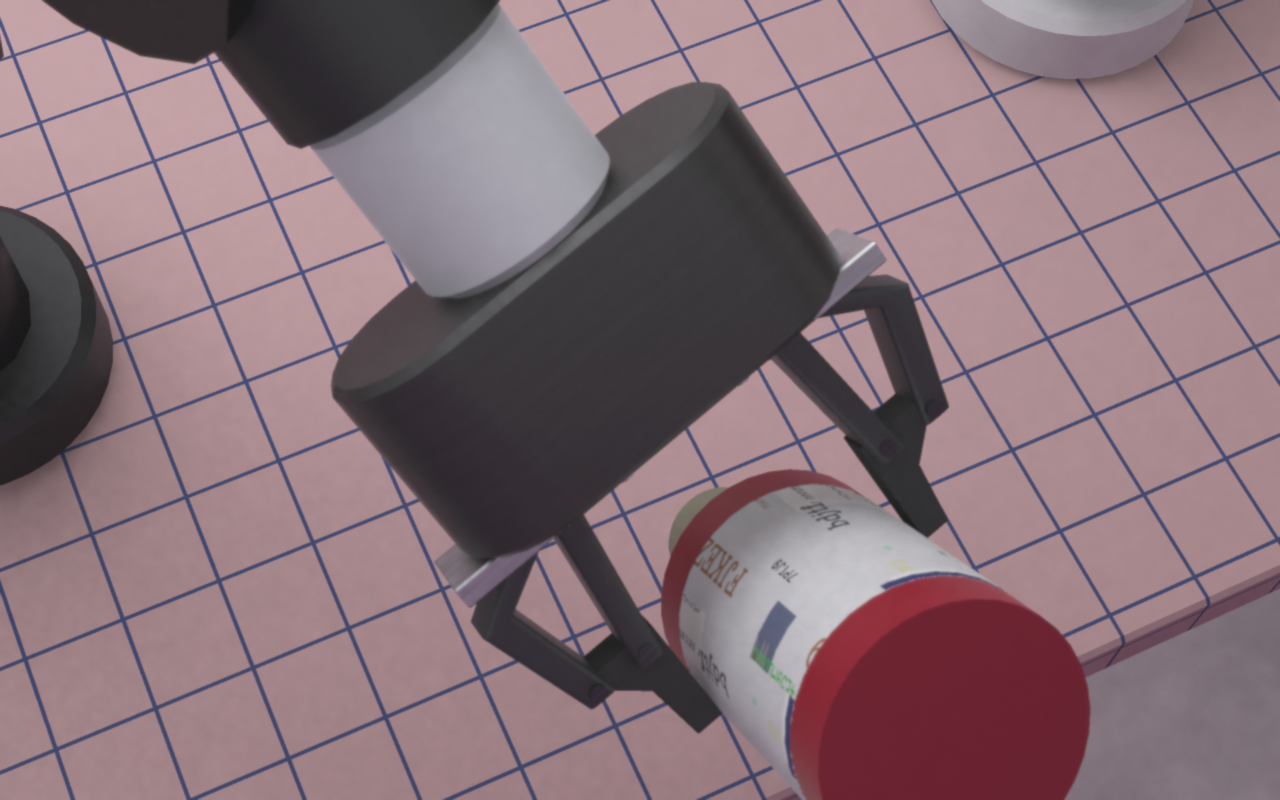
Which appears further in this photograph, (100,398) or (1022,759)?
(100,398)

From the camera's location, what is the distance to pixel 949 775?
1.412 ft

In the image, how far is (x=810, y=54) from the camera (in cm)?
76.6

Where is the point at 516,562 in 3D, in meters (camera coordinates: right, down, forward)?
(-0.028, 0.037, 0.452)

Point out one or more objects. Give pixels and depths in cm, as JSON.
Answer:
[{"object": "bottle", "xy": [867, 650], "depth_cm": 41.6}]

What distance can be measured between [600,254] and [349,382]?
0.204ft

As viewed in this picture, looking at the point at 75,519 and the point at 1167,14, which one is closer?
the point at 75,519

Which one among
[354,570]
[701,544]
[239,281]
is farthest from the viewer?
[239,281]

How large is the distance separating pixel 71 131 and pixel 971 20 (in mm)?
341

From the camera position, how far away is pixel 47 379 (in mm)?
658

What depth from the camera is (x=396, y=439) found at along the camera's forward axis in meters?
0.430

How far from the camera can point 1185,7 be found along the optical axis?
0.749 m

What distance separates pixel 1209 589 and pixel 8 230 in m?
0.427

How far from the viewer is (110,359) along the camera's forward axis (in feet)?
2.274

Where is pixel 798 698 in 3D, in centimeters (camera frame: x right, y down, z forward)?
(3.4, 6.4, 42.9)

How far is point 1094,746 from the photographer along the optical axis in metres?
1.375

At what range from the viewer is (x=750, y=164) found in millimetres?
437

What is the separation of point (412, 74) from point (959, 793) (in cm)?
19.3
